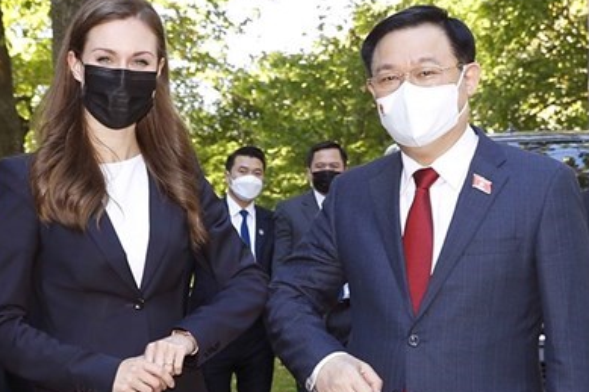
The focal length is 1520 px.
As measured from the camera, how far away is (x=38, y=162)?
164 inches

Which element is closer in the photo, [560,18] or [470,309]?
[470,309]

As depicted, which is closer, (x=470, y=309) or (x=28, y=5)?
(x=470, y=309)

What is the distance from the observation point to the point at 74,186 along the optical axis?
4108 millimetres

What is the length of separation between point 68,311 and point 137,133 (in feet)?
1.94

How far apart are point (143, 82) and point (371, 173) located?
0.68 m

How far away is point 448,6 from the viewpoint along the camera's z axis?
34883mm

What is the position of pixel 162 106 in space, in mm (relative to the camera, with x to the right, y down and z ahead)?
(-379, -257, 4385)

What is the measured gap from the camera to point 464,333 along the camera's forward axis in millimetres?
3863

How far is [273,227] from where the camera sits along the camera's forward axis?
35.8 ft

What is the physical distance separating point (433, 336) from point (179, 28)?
25.3 meters

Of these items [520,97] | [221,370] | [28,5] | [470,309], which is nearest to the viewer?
[470,309]

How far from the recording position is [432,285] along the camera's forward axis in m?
3.91

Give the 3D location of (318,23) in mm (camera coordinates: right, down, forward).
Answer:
(504, -3600, 31952)

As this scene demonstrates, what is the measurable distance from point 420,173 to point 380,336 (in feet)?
1.55

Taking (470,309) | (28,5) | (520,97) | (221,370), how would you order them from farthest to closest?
(520,97)
(28,5)
(221,370)
(470,309)

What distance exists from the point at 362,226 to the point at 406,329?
35 cm

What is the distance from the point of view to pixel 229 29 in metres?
29.9

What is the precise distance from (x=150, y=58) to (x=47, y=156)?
0.40 metres

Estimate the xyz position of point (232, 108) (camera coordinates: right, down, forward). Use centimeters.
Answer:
(-136, -193, 3349)

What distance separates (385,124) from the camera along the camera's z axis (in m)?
4.18

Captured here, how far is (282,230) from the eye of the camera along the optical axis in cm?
1052
